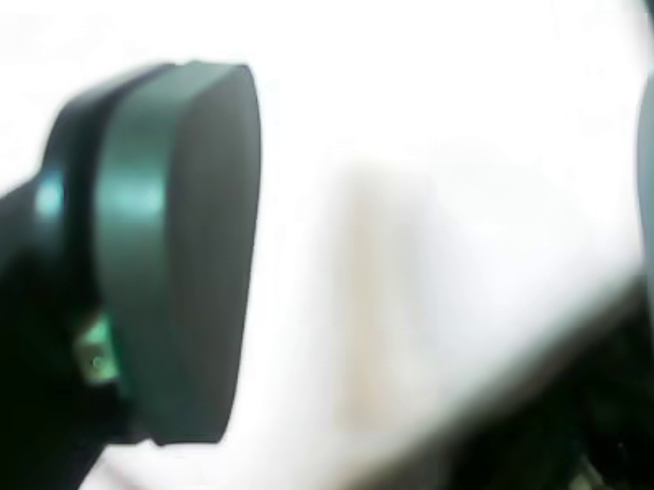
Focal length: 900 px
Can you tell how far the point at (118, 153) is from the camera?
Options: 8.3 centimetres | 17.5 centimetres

8.3 centimetres

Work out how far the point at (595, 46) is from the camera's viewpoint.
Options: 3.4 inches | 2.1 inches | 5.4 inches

5.4 inches

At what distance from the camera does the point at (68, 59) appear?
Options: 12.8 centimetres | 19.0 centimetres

19.0 centimetres

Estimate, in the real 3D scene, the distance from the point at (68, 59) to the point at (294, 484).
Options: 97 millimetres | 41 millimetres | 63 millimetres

97 millimetres

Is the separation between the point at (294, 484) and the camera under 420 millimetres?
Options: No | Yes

Yes

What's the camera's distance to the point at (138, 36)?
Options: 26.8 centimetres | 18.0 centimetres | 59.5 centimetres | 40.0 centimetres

18.0 centimetres

